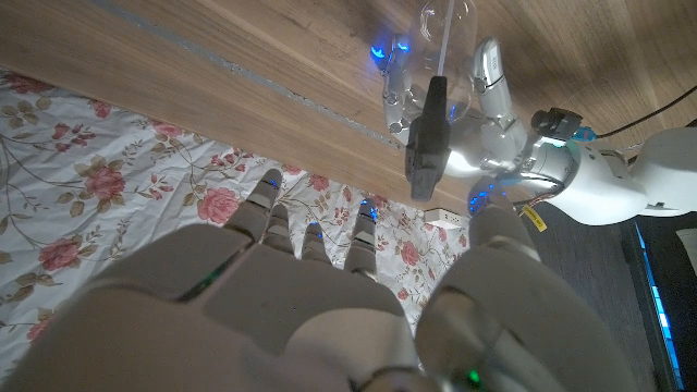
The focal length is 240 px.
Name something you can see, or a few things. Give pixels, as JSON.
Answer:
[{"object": "sprayer", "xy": [427, 135]}]

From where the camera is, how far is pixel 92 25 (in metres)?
0.32

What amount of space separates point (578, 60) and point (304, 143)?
475 millimetres

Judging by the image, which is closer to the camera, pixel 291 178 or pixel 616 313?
pixel 291 178

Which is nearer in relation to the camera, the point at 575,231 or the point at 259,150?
the point at 259,150

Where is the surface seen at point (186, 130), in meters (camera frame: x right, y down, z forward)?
(-0.366, -0.152, 0.536)

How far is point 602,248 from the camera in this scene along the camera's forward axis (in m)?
1.50

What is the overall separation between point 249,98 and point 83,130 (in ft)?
1.06

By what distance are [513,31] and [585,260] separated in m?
1.86

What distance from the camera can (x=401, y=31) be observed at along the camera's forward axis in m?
0.30

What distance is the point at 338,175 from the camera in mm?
707

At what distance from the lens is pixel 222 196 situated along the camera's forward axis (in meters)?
0.56

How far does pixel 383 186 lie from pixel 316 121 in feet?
1.13

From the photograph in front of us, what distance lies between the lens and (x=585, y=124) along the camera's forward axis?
43.7cm

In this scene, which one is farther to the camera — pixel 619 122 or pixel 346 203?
pixel 346 203

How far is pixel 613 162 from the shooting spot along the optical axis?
0.908 ft

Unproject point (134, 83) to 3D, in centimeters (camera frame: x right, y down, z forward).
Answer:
(-37.1, -19.1, 41.3)

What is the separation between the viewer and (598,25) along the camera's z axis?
0.28 metres
